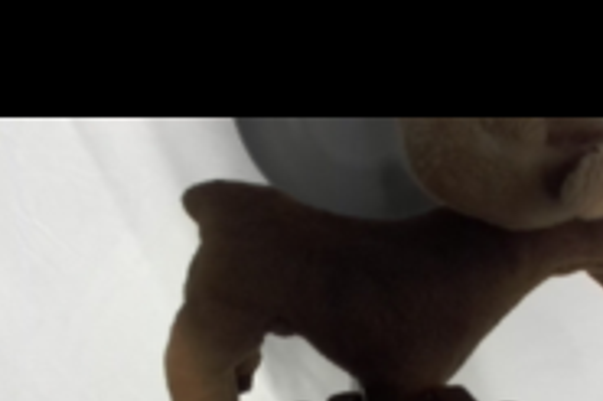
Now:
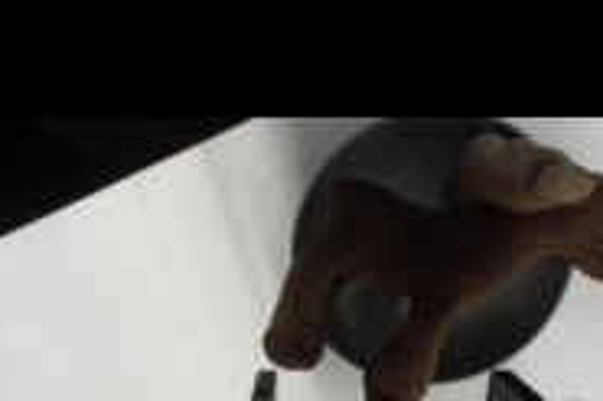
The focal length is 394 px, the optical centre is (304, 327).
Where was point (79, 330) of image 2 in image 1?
[21, 253]
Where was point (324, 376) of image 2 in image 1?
hidden
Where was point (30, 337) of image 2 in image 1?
out of view
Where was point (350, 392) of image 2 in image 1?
hidden
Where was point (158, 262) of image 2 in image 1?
[94, 159]
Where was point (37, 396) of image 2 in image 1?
out of view
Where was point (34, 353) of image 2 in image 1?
out of view
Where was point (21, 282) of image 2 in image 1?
out of view
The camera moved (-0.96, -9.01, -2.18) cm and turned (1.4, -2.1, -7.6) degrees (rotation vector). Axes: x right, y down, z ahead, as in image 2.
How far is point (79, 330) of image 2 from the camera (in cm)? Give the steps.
In image 1: (21, 253)
Lens distortion: small
With the camera's turn undone = (21, 253) rotated by (-1.4, 2.1, 7.6) degrees = (55, 230)
Shift in y = 230 - 330 = -100 px
Pixels from centre = 230 - 327 = -97 px
Depth = (focal length * move down - pixels from centre * move ahead) / shift = (394 * (-9.01) - (-97) * (-2.18)) / (-100) = (-3549.94 - 211.46) / (-100) = -3761.4 / (-100) = 37.6 cm
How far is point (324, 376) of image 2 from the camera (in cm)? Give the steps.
In image 1: hidden, so can't triangulate
Estimated depth ~ 34.7 cm
